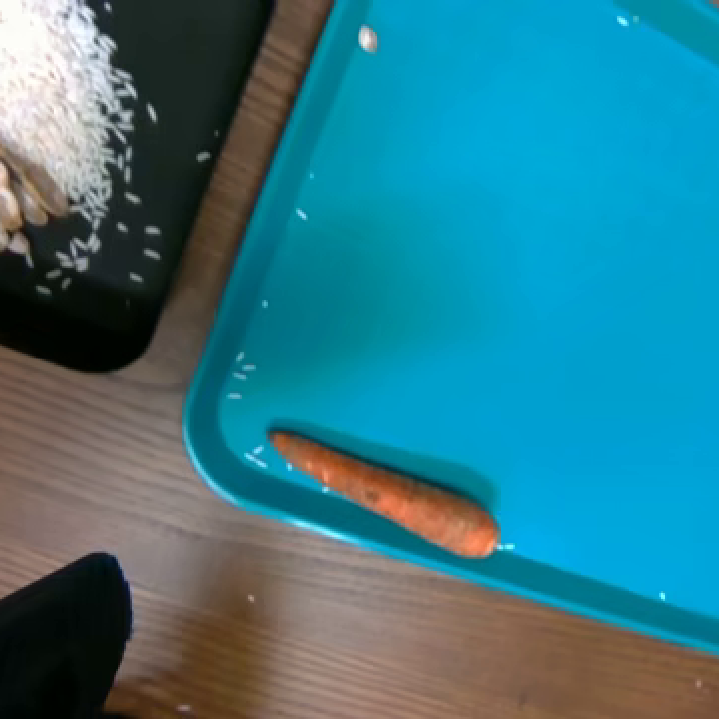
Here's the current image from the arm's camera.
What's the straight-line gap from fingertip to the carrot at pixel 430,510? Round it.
approximately 23 cm
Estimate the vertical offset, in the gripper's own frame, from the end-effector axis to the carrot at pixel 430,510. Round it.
14 cm down
